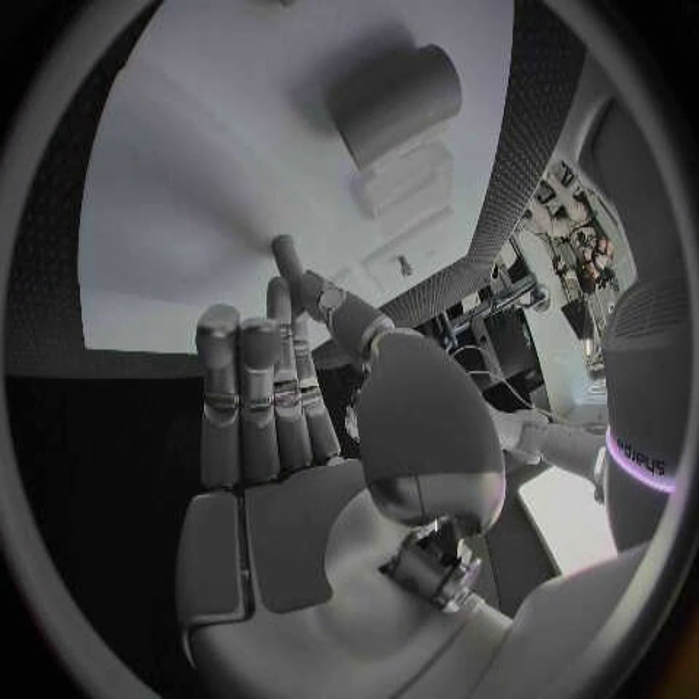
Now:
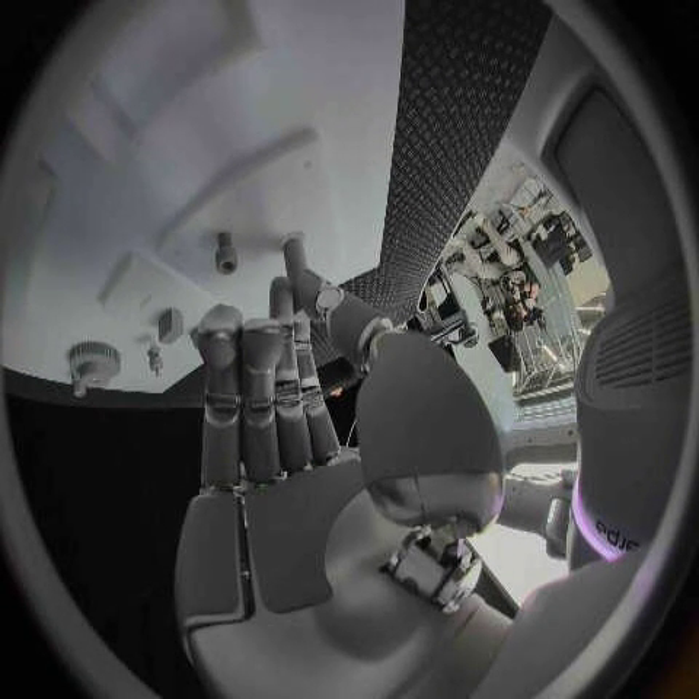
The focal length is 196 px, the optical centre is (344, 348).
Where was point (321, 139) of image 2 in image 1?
[451, 207]
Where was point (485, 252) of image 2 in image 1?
[553, 206]
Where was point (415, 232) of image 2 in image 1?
[491, 230]
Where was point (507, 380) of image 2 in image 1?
[580, 349]
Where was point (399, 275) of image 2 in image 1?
[478, 257]
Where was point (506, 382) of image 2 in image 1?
[579, 350]
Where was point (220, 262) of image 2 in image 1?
[404, 271]
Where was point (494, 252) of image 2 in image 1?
[561, 207]
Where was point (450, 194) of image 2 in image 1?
[513, 205]
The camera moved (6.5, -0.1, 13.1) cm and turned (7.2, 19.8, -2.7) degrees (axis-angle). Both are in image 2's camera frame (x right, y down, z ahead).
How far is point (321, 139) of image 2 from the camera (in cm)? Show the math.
In image 1: (451, 207)
Lens distortion: too large to triangulate
Depth by eye ≈ 8.2 cm
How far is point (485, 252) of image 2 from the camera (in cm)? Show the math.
In image 1: (553, 206)
Lens distortion: too large to triangulate
Depth by eye ≈ 204.1 cm
